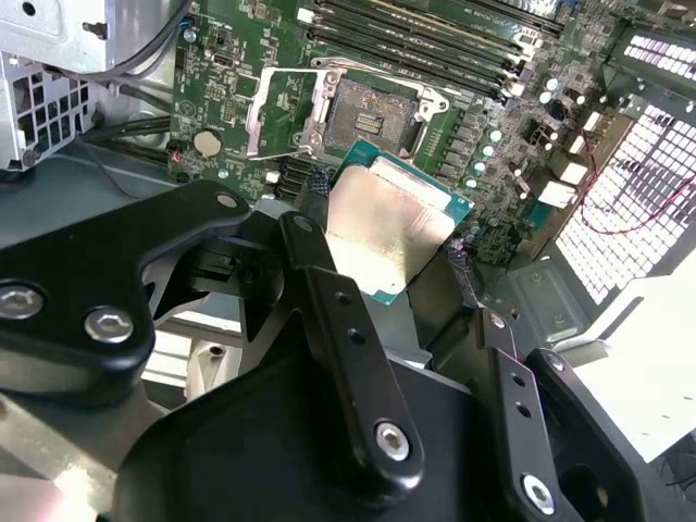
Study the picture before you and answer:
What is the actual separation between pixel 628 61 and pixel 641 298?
15.4cm

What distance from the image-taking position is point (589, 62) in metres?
0.293

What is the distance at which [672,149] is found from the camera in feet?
0.810

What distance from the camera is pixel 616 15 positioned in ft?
0.904

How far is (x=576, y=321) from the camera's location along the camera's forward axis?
27.3cm

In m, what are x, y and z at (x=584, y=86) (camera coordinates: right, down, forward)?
(0.168, -0.121, 0.301)

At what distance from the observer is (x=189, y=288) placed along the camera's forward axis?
102mm

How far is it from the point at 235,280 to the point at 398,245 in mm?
62

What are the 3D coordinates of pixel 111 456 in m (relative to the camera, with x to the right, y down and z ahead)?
(-0.032, 0.027, 0.058)

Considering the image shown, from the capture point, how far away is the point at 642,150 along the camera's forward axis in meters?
0.270

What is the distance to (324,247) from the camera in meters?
0.104

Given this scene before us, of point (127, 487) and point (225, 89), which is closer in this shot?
point (127, 487)

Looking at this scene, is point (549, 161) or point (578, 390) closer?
point (578, 390)

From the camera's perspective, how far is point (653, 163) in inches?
10.18

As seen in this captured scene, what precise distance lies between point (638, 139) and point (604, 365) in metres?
0.146

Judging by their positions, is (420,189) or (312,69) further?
(312,69)

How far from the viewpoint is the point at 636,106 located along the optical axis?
0.280m

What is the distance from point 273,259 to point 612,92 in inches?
11.92

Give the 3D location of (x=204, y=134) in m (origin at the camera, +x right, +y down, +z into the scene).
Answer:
(-0.106, -0.094, 0.323)

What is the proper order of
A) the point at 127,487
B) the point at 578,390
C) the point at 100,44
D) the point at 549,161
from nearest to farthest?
the point at 127,487 → the point at 578,390 → the point at 100,44 → the point at 549,161

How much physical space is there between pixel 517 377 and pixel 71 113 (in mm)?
339

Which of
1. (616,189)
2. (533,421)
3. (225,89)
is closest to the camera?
(533,421)

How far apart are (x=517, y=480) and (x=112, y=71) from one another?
27.1 centimetres
